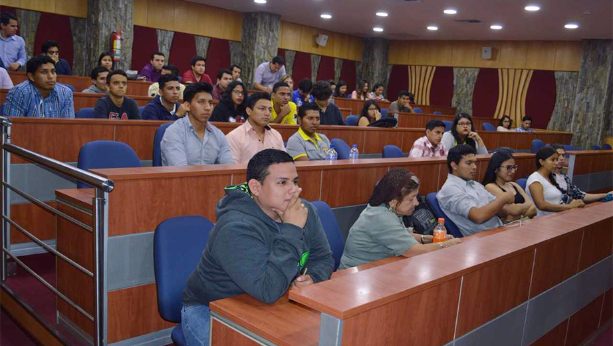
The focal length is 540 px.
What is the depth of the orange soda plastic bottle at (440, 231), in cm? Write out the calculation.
Edges: (439, 217), (439, 242)
Actual span ~ 14.9 cm
Apparent span = 242 - 217 = 25 px
Depth = focal length * actual span / apparent span = 540 * 14.9 / 25 = 321.8 cm
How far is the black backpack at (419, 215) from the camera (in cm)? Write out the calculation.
Edges: (425, 197), (405, 225)
Actual span ~ 24.8 cm
Apparent span = sqrt((425 - 405)**2 + (225 - 197)**2) = 34 px
Depth = focal length * actual span / apparent span = 540 * 24.8 / 34 = 393.9 cm
